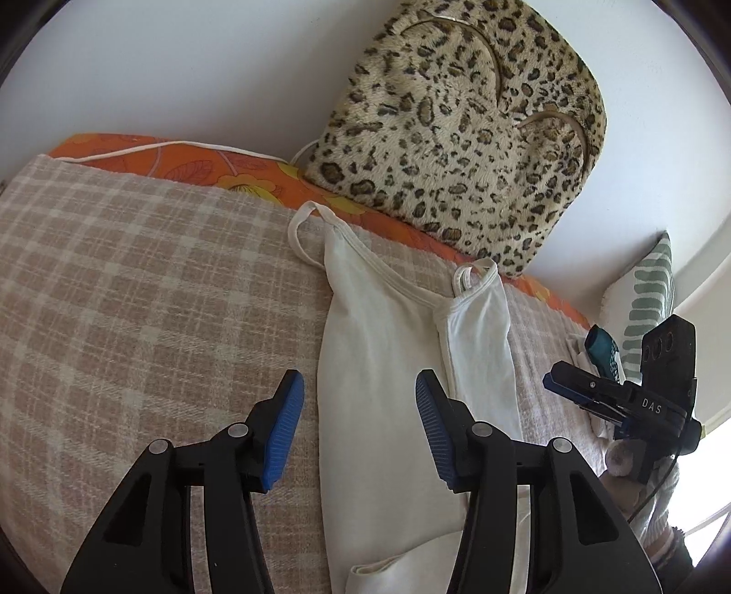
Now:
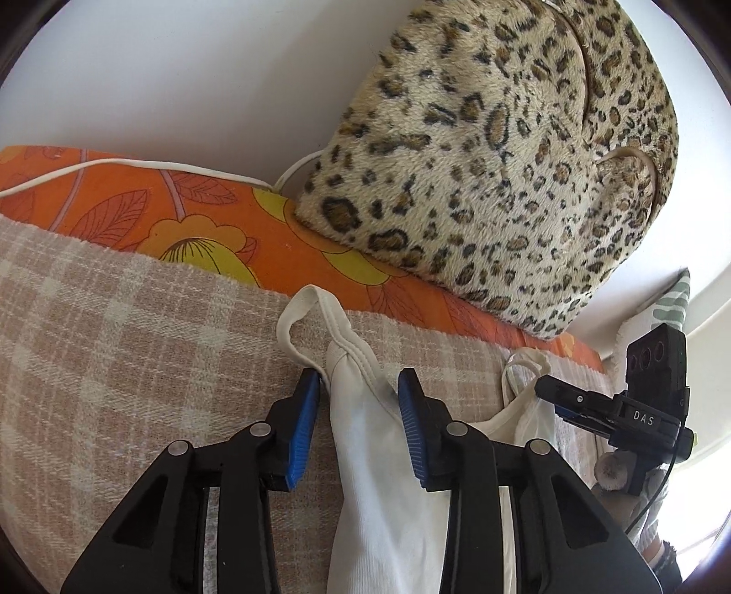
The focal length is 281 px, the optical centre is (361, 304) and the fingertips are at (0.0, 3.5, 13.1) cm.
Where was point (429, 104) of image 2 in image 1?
[380, 104]
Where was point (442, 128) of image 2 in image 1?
[390, 117]
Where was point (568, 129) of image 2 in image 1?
[484, 105]
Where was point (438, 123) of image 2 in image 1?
[387, 114]
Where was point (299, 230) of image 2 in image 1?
[307, 184]
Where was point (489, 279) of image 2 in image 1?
[439, 214]
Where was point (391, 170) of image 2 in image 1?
[360, 144]
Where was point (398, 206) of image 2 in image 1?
[366, 165]
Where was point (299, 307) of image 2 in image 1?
[305, 210]
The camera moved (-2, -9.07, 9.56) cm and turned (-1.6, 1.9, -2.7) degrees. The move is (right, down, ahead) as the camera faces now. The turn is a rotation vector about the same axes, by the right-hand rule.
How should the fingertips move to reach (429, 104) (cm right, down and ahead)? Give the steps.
Same point in image 1: (380, 104)
Lens distortion: too large to triangulate
Depth by eye ≈ 13.7 cm
Right of the camera ≈ 4.2 cm
Down from the camera ≈ -12.3 cm
From the fingertips = (right, down, depth) − fingertips = (4.2, -12.3, 13.7) − (0.0, 3.5, 13.1) = (4.2, -15.8, 0.6) cm
Would closing now pinch that exact spot? no
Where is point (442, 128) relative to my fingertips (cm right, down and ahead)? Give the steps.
Same point in image 1: (390, 117)
Lens distortion: too large to triangulate
Depth by eye ≈ 14.8 cm
Right of the camera ≈ 5.2 cm
Down from the camera ≈ -11.2 cm
From the fingertips = (right, down, depth) − fingertips = (5.2, -11.2, 14.8) − (0.0, 3.5, 13.1) = (5.2, -14.7, 1.7) cm
Would closing now pinch that exact spot? no
